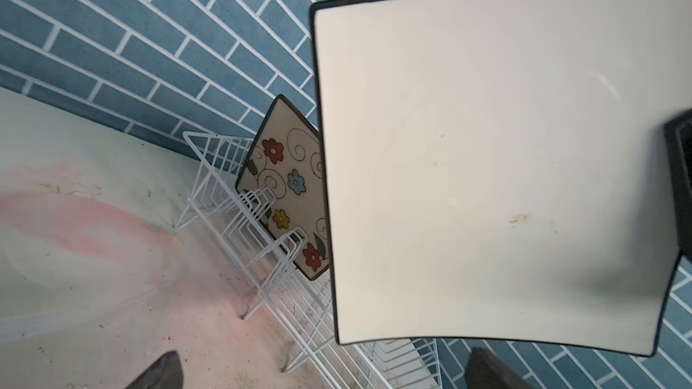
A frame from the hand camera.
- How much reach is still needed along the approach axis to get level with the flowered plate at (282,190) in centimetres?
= 36.7
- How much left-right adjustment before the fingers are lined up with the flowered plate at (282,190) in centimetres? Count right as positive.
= -6.1
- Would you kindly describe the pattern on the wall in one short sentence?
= The wall has blue rectangular tiles laid like bricks with pale lines between them.
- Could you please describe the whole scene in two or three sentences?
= A large, pale, square plate with a dark rim fills much of the right side of the view. Behind it, a white wire rack holds a smaller plate decorated with colourful flowers and swirls. The rack stands on a pale surface with pinkish patches, next to a blue tiled wall.
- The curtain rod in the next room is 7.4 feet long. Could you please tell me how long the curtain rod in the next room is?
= 7.4 feet
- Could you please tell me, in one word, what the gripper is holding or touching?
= Plate
